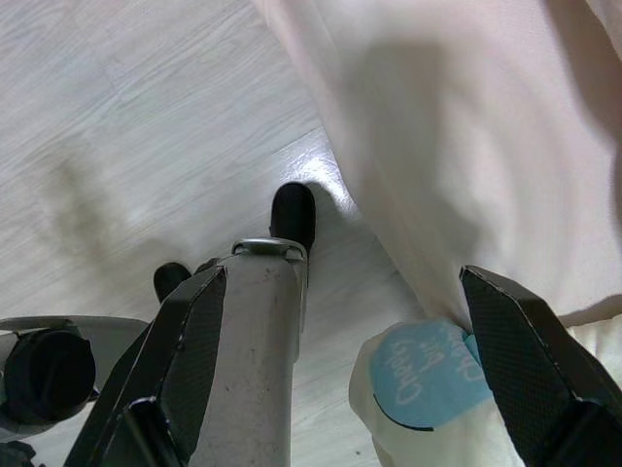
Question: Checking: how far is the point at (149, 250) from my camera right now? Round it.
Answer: About 69 centimeters.

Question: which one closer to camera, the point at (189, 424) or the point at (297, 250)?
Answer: The point at (189, 424).

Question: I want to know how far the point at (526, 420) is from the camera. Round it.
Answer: About 8 centimeters.

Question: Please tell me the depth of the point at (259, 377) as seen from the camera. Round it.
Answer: About 16 centimeters.

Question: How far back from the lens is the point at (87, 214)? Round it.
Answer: About 68 centimeters.

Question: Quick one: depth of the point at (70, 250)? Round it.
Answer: About 70 centimeters.

